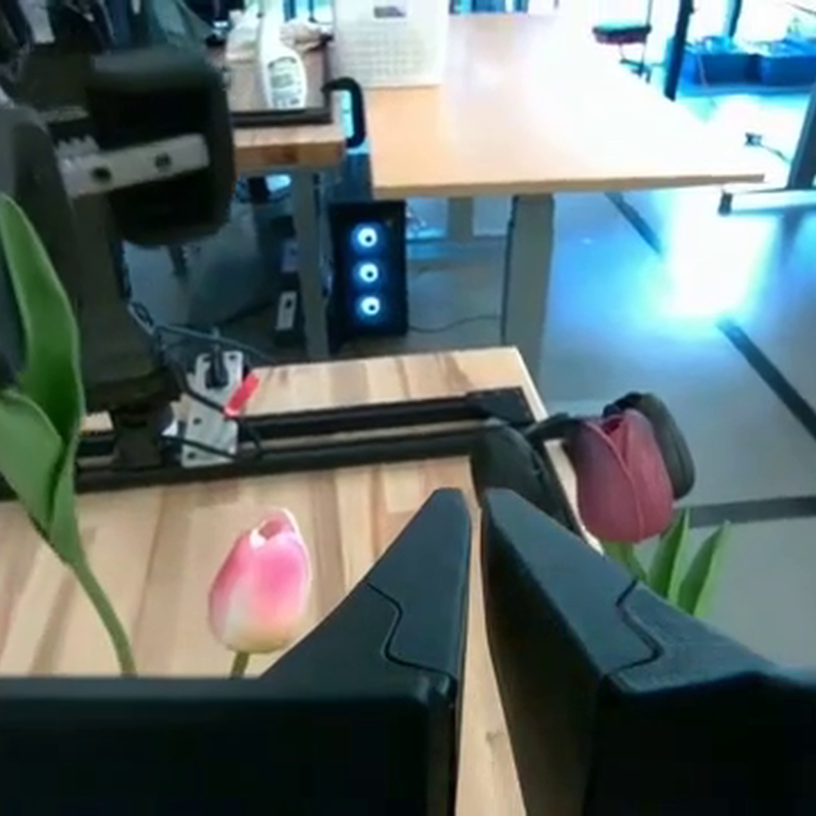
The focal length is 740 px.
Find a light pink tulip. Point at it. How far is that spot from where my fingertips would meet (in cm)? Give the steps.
Where the fingertips would meet: at (488, 526), depth ≈ 10.9 cm
Light pink tulip: at (264, 581), depth ≈ 22.4 cm
Ahead = object depth − fingertip depth = 22.4 − 10.9 = 11.5 cm
Right of the fingertips ≈ -5.7 cm
Down from the fingertips ≈ 3.6 cm
Straight-line distance = √(ahead² + right² + down²) = √(11.5² + (-5.7)² + 3.6²) = 13.3 cm
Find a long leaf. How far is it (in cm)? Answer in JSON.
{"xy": [697, 590], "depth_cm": 30.0}
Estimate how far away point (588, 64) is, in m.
2.09
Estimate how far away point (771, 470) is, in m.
1.94
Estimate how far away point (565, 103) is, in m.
1.77
